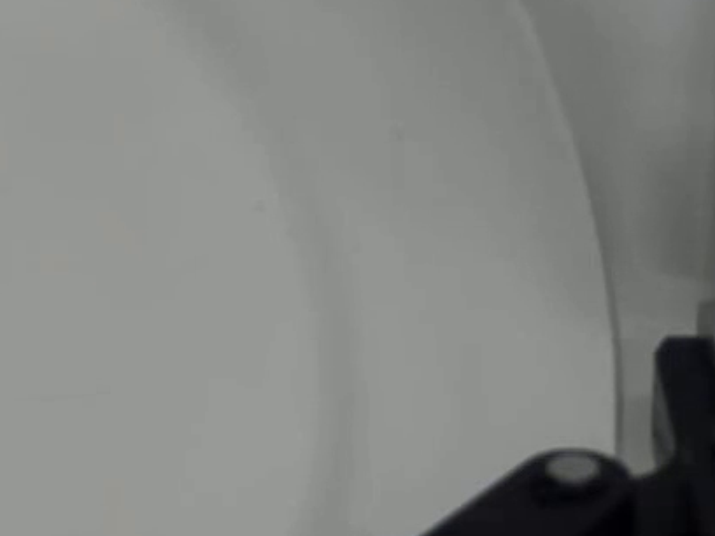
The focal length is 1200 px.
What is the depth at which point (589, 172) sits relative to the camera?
174 mm

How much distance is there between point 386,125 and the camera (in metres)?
0.175

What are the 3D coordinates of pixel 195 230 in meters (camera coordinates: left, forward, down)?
(0.024, 0.191, -0.006)

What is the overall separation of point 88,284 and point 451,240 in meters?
0.060

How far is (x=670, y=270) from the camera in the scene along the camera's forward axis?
0.175 m

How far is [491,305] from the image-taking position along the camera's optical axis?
175 millimetres

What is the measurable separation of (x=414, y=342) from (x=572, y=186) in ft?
0.118

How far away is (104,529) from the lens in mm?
208

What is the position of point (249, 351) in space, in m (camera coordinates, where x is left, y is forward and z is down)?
(0.016, 0.193, 0.013)

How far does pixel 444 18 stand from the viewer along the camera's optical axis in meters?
0.164

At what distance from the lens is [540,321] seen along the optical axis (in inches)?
6.78

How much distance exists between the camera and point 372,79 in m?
0.174

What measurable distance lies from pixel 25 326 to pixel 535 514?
0.116 metres

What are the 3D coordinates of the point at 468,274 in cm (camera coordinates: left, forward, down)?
(-1.7, 17.6, 0.1)

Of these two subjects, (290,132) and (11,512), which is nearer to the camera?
(290,132)

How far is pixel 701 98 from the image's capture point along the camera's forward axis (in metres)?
0.169

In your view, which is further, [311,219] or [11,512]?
[11,512]

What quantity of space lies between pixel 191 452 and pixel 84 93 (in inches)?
2.32

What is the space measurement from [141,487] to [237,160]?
2.26 inches

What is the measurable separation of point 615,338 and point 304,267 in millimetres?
49
